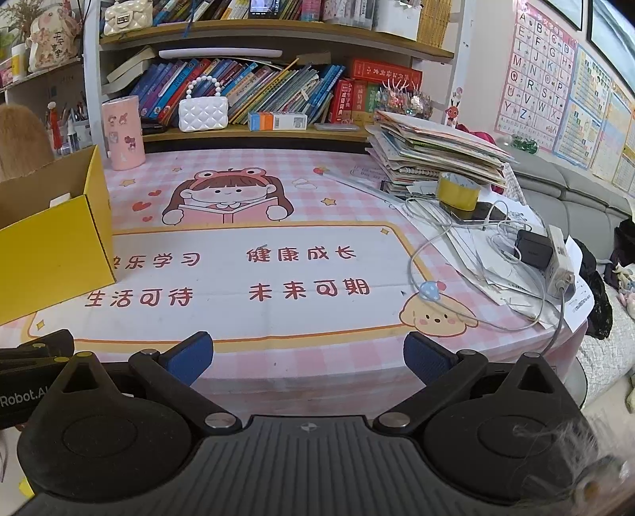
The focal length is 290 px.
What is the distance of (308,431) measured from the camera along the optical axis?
54 mm

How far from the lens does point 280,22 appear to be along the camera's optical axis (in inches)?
20.30

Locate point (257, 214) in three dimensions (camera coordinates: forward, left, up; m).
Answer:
(0.441, 0.074, 0.073)

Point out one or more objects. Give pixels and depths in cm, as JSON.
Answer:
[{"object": "yellow tape roll", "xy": [458, 193], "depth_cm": 48.1}, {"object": "counter", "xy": [278, 357], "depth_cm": 25.8}]

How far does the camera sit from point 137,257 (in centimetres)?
34.0

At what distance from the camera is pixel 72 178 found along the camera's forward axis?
1.159 ft

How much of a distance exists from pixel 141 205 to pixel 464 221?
0.556 m

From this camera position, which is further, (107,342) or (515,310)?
(515,310)

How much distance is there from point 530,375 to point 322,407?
225mm

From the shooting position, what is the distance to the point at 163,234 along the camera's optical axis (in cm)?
38.1

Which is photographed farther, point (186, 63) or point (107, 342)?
point (186, 63)

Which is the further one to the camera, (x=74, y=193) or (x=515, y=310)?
(x=74, y=193)

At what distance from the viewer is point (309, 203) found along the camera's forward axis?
48.4 cm

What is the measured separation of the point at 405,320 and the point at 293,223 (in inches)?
8.42

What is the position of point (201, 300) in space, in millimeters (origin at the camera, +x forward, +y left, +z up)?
(300, 111, -39)

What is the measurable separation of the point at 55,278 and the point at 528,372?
15.35 inches

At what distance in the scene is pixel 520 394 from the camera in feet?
0.181

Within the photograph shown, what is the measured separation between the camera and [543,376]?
60mm
